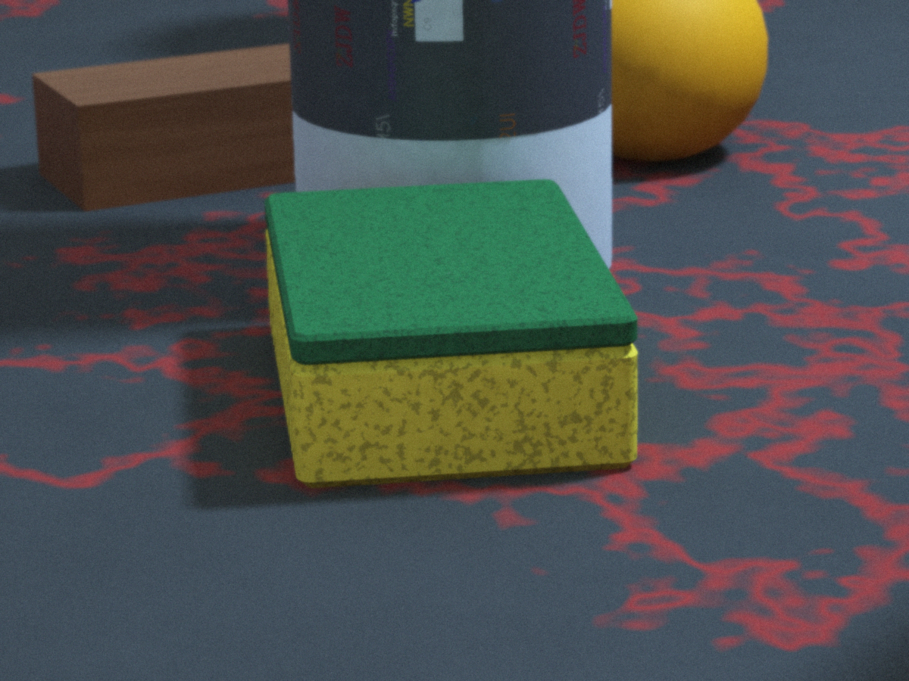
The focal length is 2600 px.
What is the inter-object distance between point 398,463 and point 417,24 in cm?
12.4

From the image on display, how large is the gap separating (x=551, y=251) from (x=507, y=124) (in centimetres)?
6.2

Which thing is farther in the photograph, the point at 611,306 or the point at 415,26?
the point at 415,26

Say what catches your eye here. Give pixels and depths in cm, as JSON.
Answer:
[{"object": "block", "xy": [167, 127], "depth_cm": 68.4}]

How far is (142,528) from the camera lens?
479 millimetres

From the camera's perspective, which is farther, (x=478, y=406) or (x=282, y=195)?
(x=282, y=195)

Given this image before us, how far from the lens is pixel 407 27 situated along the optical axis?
577 mm

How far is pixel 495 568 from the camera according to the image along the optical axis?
18.05 inches

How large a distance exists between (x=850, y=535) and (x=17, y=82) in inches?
16.84

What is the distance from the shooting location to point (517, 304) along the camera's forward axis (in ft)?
1.638

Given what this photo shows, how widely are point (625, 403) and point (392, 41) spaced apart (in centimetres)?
12.3

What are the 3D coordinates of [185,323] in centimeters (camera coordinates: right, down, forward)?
(-6.1, -0.4, 59.2)

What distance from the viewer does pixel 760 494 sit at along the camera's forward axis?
488mm

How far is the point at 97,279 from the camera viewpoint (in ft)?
2.049

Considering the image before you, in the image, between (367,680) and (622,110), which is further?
(622,110)

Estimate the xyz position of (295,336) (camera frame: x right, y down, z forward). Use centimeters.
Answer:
(-3.0, -0.1, 48.6)

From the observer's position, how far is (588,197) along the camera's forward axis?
60.6cm

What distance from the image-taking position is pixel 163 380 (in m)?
0.555
